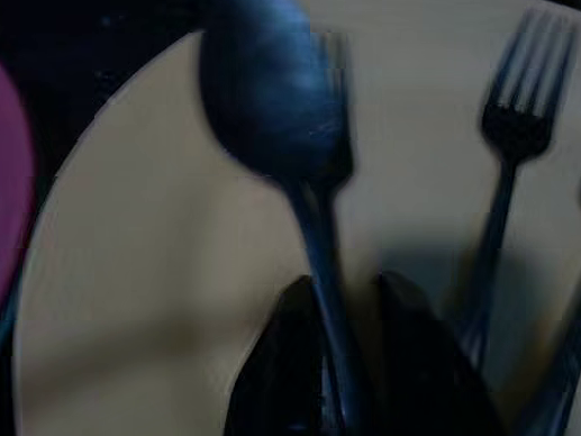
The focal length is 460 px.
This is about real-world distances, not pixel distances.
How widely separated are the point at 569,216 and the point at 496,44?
0.06 metres

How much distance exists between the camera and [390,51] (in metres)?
0.14

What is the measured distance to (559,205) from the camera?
12.8 centimetres

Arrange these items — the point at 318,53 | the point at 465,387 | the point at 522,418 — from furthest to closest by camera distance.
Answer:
the point at 318,53
the point at 522,418
the point at 465,387

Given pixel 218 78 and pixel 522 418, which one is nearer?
pixel 522 418

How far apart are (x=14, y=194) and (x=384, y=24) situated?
11.5 centimetres

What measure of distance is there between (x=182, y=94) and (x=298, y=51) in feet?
0.11

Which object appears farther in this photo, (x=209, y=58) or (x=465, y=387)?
(x=209, y=58)

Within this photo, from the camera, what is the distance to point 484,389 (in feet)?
0.24

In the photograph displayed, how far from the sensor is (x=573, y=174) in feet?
0.43

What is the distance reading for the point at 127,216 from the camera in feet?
0.38

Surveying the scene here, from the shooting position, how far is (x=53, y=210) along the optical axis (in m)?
0.11

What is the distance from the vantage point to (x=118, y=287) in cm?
10.9

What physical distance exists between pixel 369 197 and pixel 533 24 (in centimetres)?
7.9

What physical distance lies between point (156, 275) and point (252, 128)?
45 millimetres

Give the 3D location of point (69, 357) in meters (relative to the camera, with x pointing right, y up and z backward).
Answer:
(-0.048, -0.030, -0.100)

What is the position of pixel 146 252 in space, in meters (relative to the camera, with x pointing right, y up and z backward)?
(-0.035, -0.008, -0.114)

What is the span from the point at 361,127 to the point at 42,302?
0.304 feet

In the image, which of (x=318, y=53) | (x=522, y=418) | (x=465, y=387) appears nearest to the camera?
(x=465, y=387)

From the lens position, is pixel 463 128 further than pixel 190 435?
Yes

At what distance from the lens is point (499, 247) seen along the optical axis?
0.12 meters

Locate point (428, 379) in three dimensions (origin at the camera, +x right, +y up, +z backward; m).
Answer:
(0.023, -0.026, -0.073)

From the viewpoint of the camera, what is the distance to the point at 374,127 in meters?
0.13
